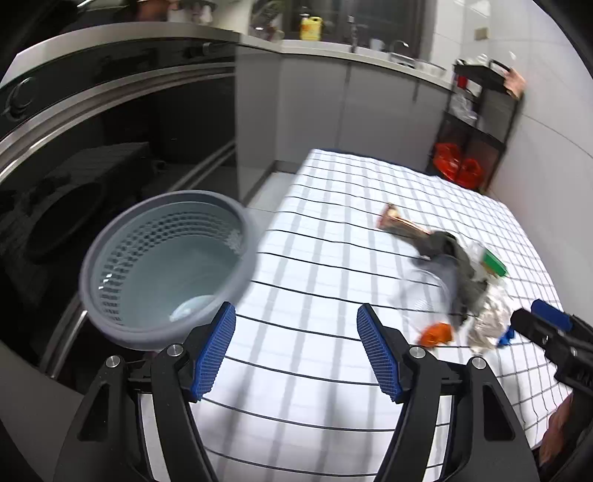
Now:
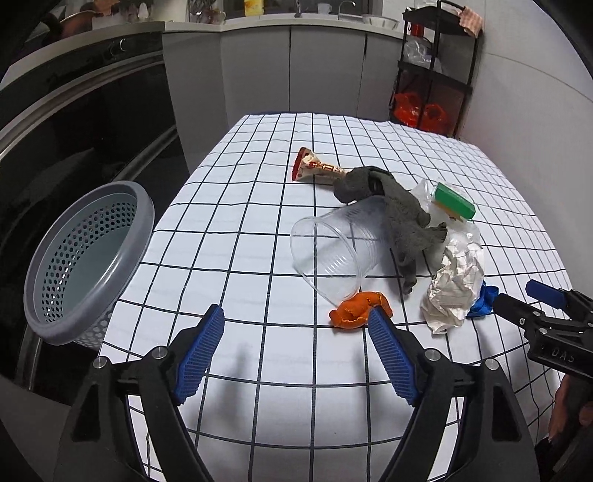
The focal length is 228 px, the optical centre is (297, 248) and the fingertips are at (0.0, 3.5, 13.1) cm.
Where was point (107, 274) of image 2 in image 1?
[221, 289]
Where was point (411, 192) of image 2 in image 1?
[466, 252]
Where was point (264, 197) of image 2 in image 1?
[357, 240]
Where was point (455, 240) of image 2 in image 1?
[492, 291]
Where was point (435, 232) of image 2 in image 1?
[480, 285]
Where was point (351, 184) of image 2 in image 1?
[433, 244]
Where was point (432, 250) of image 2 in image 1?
[478, 298]
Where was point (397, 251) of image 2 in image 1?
[462, 297]
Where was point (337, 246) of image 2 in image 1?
[418, 289]
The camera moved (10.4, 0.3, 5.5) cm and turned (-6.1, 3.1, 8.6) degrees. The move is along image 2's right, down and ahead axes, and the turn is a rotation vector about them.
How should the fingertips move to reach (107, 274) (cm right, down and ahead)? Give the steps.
Match in image 1: (221, 289)
Lens distortion: too large to triangulate
Depth ≈ 16.2 cm
Right of the camera ≈ -18.3 cm
Down from the camera ≈ 2.5 cm
Offset = (right, down, depth) - fingertips = (-18.3, 2.5, 16.2) - (0.0, 3.5, 13.1) = (-18.3, -1.0, 3.1) cm
If I closed now, would that point be between the fingertips? no
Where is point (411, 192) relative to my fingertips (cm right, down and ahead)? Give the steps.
Match in image 1: (466, 252)
Lens distortion: too large to triangulate
Depth ≈ 25.7 cm
Right of the camera ≈ 14.6 cm
Down from the camera ≈ -7.0 cm
Offset = (right, down, depth) - fingertips = (14.6, -7.0, 25.7) - (0.0, 3.5, 13.1) = (14.6, -10.5, 12.6) cm
If I closed now, would that point be between the fingertips? no
